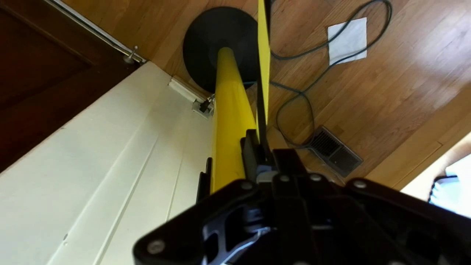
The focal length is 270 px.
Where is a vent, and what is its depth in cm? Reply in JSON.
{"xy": [334, 153], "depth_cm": 138.6}
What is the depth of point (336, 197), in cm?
10.4
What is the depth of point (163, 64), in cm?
117.5
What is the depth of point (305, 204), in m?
0.100
